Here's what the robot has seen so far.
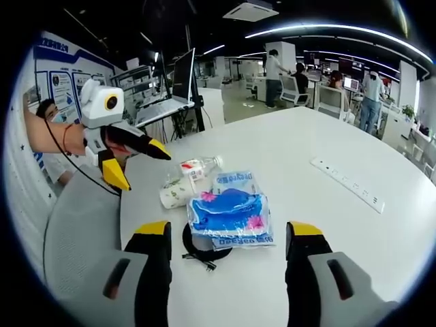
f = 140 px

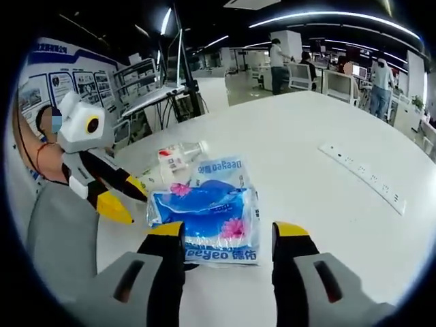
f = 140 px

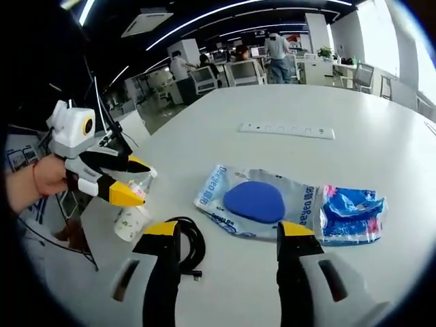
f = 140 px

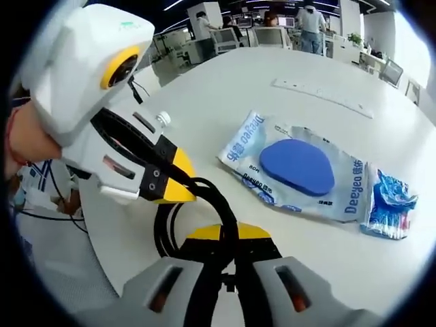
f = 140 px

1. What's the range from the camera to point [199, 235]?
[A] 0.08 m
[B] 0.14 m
A
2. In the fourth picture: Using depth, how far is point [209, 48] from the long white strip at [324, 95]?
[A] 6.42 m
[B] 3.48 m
B
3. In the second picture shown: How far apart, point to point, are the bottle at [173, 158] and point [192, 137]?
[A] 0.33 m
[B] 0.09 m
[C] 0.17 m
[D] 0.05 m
C
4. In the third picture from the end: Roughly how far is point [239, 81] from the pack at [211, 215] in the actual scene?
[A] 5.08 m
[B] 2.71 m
A
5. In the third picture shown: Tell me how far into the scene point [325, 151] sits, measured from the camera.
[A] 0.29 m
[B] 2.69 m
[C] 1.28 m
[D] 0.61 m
A
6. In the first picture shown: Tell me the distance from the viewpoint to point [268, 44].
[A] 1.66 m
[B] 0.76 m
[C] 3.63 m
C
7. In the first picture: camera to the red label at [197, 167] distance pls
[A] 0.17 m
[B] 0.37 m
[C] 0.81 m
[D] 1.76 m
B
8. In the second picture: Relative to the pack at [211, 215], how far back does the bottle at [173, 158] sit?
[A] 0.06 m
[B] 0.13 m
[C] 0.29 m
B
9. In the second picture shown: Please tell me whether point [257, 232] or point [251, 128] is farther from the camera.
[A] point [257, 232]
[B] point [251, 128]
B
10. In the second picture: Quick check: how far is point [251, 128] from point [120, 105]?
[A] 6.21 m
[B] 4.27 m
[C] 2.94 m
B
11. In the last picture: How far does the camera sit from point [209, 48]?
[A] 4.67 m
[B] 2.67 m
B
